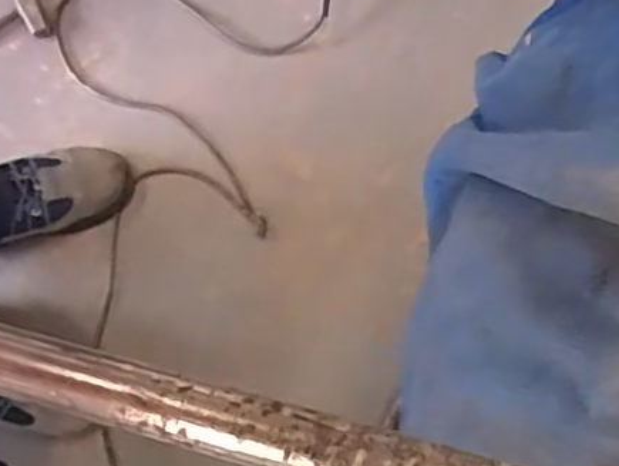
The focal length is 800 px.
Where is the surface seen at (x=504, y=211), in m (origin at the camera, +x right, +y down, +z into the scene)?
(0.074, -0.008, 0.297)

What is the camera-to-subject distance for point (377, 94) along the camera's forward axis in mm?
999

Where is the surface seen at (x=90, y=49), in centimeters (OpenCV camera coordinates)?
(-28.2, -24.0, 105.2)

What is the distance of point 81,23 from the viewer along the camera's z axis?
1056mm

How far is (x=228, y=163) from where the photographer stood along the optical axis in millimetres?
1015

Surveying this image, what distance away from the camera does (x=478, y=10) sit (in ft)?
3.304

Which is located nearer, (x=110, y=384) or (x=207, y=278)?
(x=110, y=384)

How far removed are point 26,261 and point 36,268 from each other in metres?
0.016

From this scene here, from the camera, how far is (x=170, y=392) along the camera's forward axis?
6.93 inches

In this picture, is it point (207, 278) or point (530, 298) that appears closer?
point (530, 298)

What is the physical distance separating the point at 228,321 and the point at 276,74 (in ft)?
1.032

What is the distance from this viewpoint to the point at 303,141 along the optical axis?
3.315 ft

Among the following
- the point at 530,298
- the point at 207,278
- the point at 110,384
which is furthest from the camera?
the point at 207,278

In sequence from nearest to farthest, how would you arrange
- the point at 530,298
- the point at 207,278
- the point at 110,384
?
the point at 110,384 → the point at 530,298 → the point at 207,278

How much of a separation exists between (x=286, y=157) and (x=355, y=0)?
22.6cm

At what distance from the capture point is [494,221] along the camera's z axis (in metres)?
0.301

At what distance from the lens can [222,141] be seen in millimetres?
1018

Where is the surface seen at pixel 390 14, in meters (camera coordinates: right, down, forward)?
(0.106, -0.285, 1.020)

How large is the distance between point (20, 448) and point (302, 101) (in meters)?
0.522

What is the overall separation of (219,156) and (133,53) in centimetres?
17.9

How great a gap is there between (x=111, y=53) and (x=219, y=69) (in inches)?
5.61

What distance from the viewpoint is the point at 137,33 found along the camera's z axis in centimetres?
104.3
